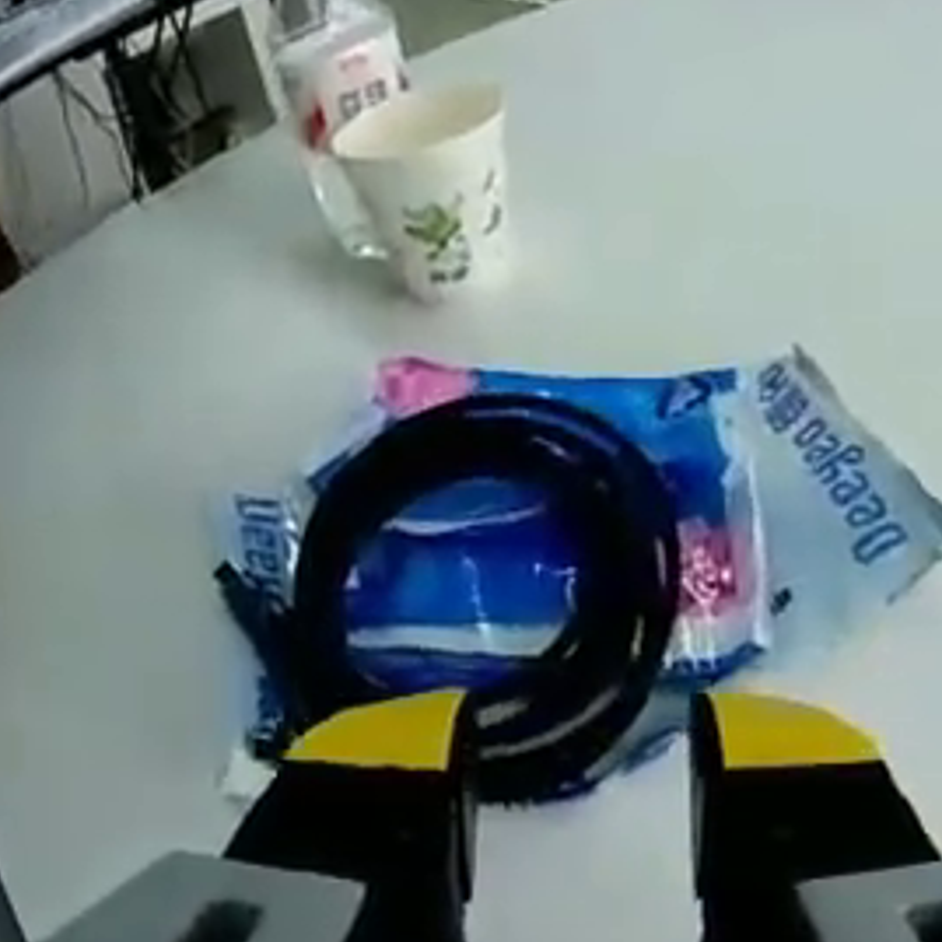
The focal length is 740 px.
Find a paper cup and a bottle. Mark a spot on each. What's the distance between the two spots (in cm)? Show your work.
Paper cup: at (425, 155), depth ≈ 26.7 cm
Bottle: at (337, 54), depth ≈ 28.7 cm
Difference in the image plane ≈ 7.0 cm
Depth difference = 28.7 - 26.7 = 2.0 cm
Distance = √(difference in the image plane² + depth difference²) = √(7.0² + 2.0²) = 7.3 cm
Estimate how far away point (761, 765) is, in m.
0.082
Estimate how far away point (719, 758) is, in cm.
8.6
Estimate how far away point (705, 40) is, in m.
0.546
